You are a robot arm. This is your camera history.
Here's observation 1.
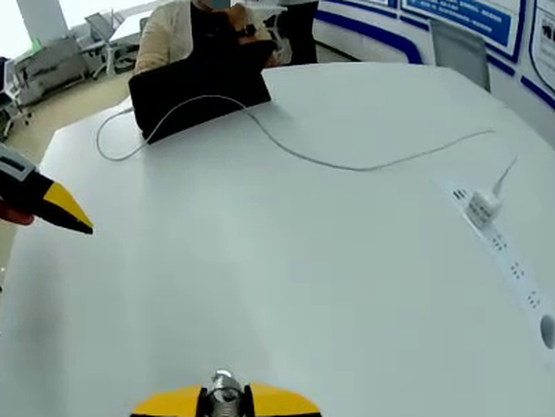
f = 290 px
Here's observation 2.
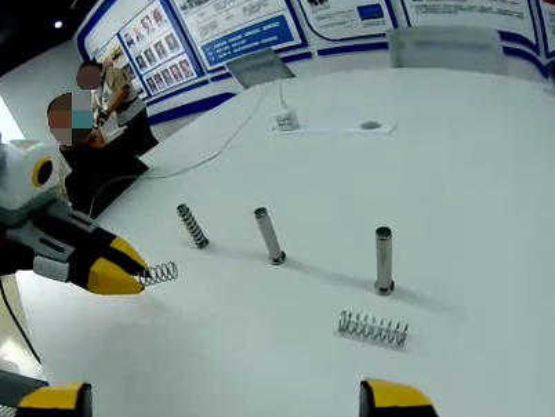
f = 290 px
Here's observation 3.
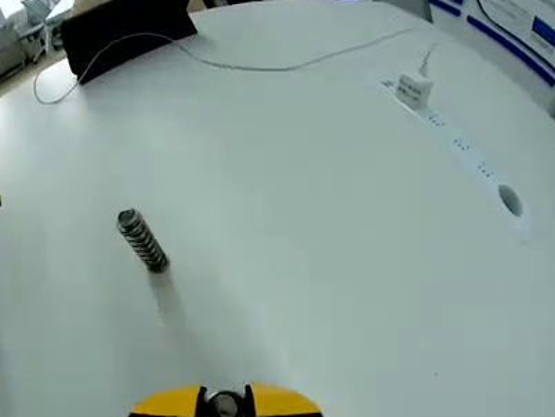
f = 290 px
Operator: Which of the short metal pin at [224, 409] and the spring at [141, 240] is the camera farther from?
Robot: I think the spring.
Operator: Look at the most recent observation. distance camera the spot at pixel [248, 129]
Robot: It's 27.2 cm away.
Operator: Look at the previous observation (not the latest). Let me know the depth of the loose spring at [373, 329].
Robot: Approximately 18.5 cm.
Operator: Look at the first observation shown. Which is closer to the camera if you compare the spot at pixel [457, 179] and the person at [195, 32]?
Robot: That would be the spot at pixel [457, 179].
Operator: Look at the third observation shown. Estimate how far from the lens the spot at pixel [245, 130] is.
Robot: It's 27.1 cm away.
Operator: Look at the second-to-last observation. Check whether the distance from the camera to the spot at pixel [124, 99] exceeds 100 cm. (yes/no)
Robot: Yes.
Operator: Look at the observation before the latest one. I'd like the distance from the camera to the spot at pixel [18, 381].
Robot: 17.3 cm.
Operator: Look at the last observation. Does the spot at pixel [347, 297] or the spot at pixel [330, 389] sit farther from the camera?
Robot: I'd go with the spot at pixel [347, 297].
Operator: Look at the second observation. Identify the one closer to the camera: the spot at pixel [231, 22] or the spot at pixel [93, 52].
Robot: It looks like the spot at pixel [231, 22] is nearer.
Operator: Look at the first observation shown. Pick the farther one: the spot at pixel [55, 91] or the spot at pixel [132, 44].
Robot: The spot at pixel [55, 91], I'd say.
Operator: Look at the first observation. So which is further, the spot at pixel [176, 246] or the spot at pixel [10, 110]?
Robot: The spot at pixel [10, 110] is the more distant one.
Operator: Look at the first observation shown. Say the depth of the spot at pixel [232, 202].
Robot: 31.6 cm.
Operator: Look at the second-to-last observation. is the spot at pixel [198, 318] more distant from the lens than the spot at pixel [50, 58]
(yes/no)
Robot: No.
